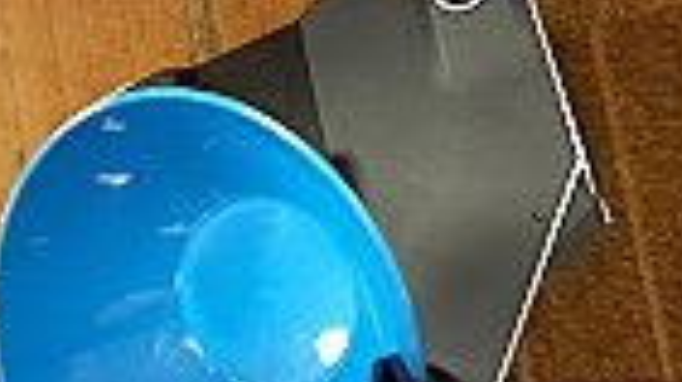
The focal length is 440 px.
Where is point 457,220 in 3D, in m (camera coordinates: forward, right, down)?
(0.423, 0.112, 0.028)

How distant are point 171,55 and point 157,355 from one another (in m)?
0.83

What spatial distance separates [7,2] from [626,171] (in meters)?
1.38

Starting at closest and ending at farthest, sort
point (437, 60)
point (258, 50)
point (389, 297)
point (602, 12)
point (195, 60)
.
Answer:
1. point (389, 297)
2. point (437, 60)
3. point (258, 50)
4. point (602, 12)
5. point (195, 60)

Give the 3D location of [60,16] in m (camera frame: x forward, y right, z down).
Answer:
(1.002, -0.652, -0.406)

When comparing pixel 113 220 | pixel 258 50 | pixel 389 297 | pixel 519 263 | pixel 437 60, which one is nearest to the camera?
pixel 389 297

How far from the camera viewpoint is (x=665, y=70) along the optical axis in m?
0.58

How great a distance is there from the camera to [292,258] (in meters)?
0.18

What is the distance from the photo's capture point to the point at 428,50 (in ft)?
1.45

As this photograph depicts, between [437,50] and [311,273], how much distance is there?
0.33m

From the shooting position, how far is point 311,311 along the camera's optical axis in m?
0.18

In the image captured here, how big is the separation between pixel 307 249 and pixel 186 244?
2.31 inches

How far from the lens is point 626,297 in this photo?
2.009 ft

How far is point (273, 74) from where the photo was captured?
53.2 cm

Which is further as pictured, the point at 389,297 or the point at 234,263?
the point at 234,263

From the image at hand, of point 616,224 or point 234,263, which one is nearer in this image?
point 234,263

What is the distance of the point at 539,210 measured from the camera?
39.3cm

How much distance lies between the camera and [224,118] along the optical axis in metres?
0.14

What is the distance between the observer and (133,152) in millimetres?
162

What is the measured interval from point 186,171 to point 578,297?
24.88 inches

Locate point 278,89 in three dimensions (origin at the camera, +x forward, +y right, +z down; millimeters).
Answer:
(527, -76, -123)

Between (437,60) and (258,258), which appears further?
(437,60)

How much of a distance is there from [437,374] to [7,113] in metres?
1.31
